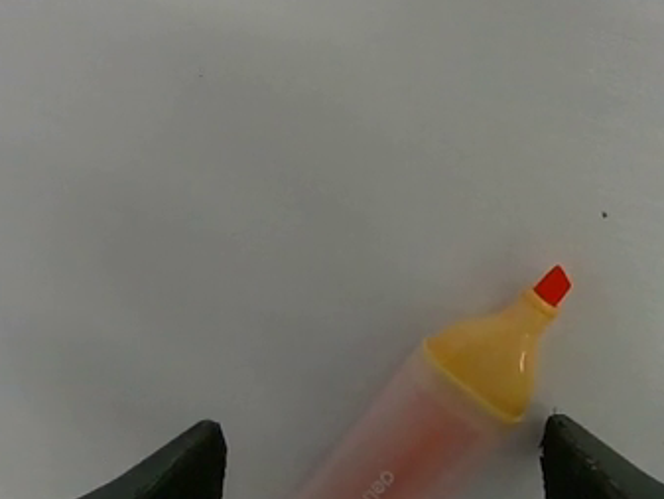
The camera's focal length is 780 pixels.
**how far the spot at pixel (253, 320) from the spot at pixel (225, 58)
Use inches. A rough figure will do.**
Close to 2 in.

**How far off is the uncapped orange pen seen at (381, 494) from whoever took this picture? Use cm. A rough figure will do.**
I'd say 15 cm.

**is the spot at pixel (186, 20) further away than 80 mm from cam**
yes

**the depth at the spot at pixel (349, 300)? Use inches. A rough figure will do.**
That's 6 in.

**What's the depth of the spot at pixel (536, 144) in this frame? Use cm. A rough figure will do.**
Around 14 cm.

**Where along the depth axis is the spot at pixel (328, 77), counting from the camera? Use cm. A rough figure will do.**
The depth is 15 cm.

